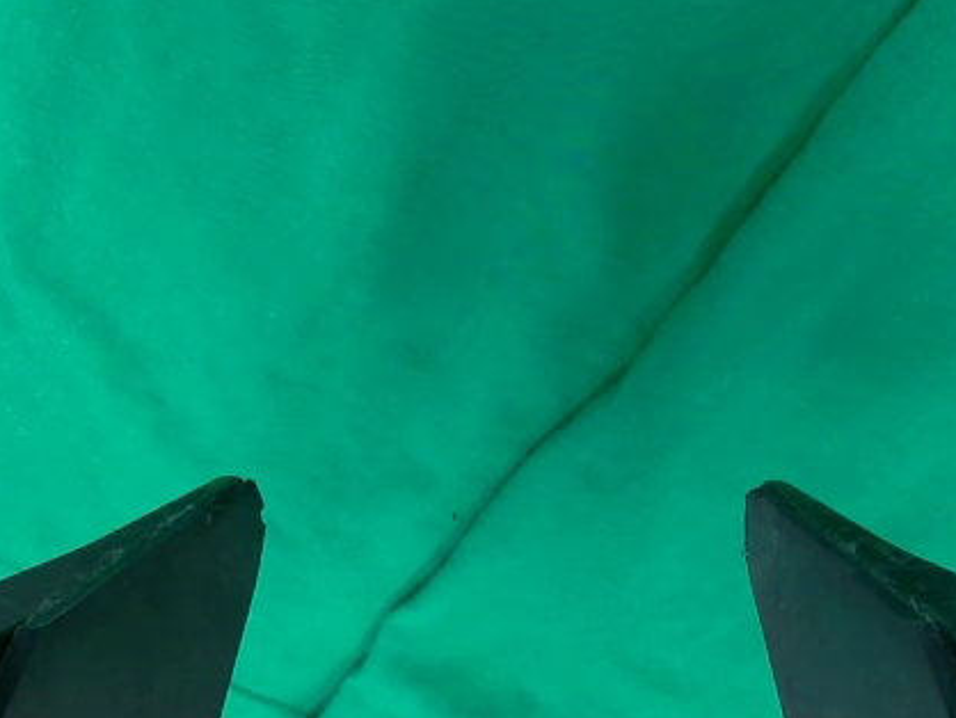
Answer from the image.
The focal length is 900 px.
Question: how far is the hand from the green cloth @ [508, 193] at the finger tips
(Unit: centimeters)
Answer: 5.2 cm

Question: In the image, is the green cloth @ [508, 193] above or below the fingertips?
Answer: above

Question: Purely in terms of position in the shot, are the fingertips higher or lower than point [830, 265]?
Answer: lower

